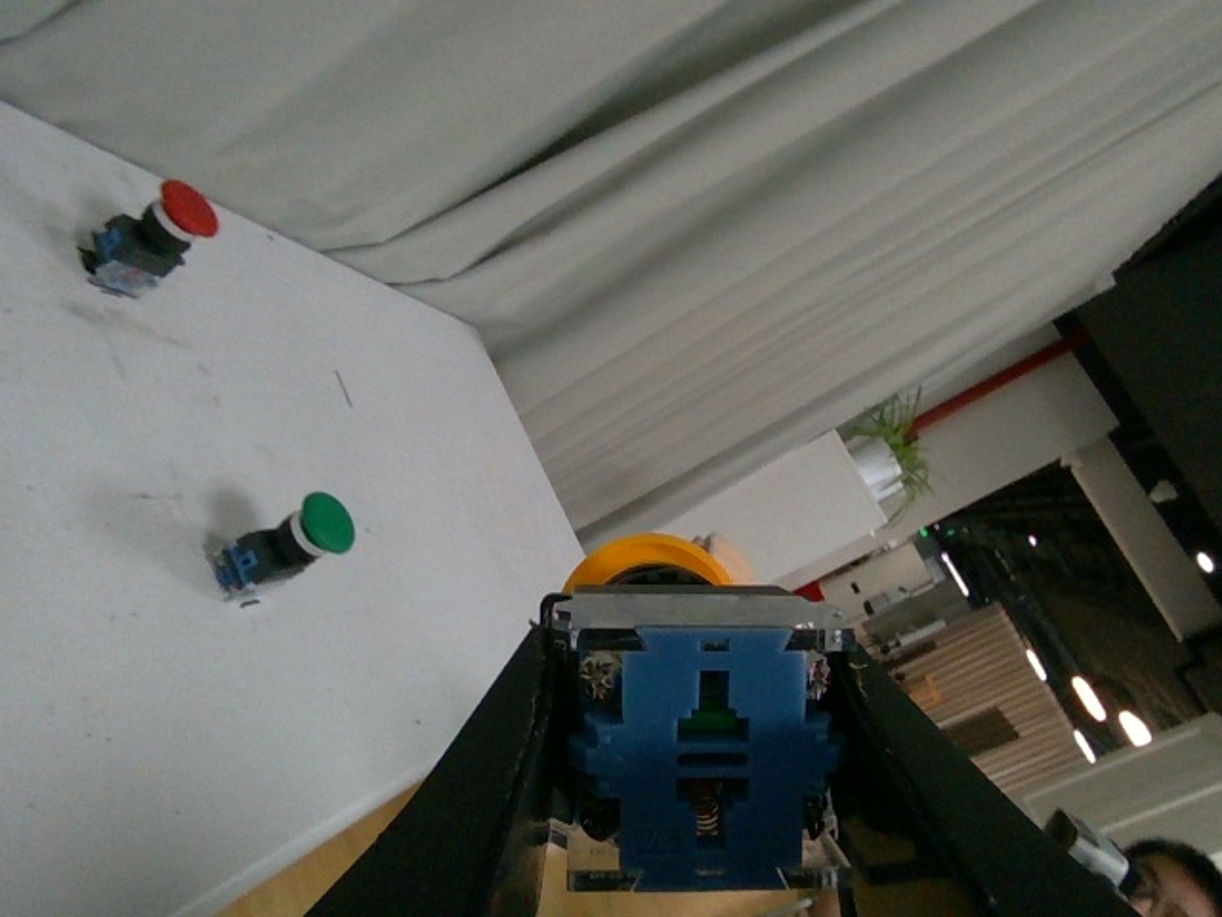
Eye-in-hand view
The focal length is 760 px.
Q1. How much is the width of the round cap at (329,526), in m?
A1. About 0.04 meters.

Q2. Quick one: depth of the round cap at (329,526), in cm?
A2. I'd estimate 42 centimeters.

